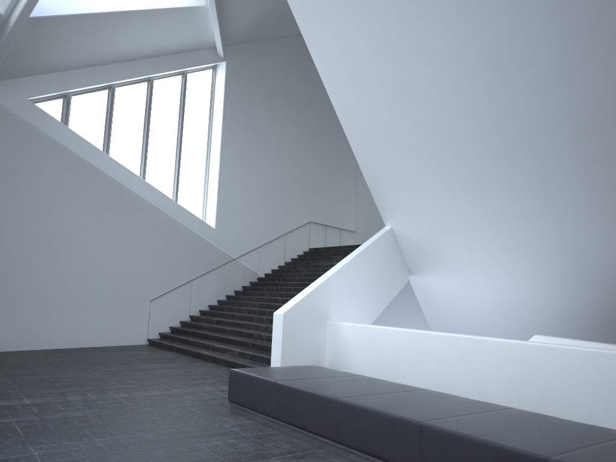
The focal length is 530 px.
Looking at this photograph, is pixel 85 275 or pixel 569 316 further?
pixel 85 275

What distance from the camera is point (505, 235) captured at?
11.8 m

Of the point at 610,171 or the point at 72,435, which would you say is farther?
the point at 610,171

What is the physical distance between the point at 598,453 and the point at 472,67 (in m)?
6.63

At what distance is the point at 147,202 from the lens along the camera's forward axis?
15751 millimetres

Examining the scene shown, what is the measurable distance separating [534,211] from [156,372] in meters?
8.03

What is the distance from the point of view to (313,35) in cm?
1125

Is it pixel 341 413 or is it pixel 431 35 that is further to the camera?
pixel 431 35

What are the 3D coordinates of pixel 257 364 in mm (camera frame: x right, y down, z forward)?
(-1056, 2769, 11088)

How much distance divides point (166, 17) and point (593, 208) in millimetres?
11730

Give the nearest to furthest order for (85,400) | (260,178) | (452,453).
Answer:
(452,453), (85,400), (260,178)

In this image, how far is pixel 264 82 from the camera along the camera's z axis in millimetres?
20091

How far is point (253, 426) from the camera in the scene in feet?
21.5

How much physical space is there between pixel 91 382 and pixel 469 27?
332 inches

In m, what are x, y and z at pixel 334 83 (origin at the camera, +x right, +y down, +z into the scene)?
(0.60, -3.32, 12.01)

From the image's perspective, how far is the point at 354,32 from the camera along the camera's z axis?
10.3 meters

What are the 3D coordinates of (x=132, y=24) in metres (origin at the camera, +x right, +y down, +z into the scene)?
(-4.60, -5.40, 13.98)

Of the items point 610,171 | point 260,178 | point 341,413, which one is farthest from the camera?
point 260,178

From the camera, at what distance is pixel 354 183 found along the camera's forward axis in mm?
24825

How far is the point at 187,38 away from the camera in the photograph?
16.4 metres

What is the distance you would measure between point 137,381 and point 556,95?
8302 mm

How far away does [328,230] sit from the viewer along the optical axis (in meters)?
23.0

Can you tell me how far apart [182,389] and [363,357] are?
3.76 meters
